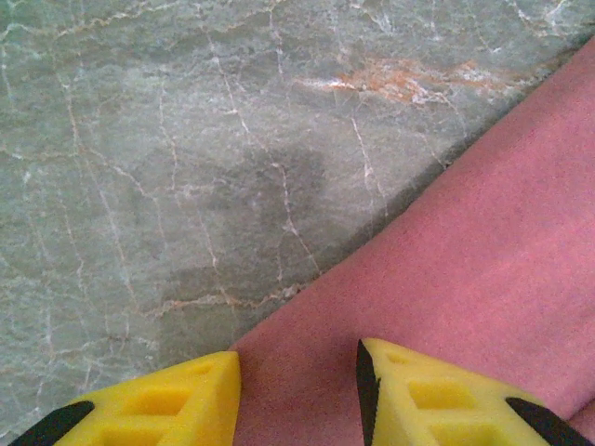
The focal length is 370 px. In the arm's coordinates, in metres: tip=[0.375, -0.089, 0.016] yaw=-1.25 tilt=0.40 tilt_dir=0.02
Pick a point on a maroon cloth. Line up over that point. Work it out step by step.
Maroon cloth: pixel (478, 281)
Spot straight below the gripper: (296, 356)
Error right in the image ≈ 0.047 m
Error up in the image ≈ 0.019 m
Image right, in the arm's axes = (cos(yaw), sin(yaw)) = (cos(-1.25), sin(-1.25)) = (0.315, -0.949)
Image up, in the arm's axes = (-sin(yaw), cos(yaw)) = (0.949, 0.315)
Move = error right × image right + error up × image up = 0.047 × (0.315, -0.949) + 0.019 × (0.949, 0.315) = (0.033, -0.039) m
New position = tip + move = (0.375, -0.089) + (0.033, -0.039) = (0.408, -0.128) m
Distance to move = √(0.033² + (-0.039)²) = 0.051 m
Lined up before moving (within 0.02 m)? 0.051 ≥ 0.02, so no
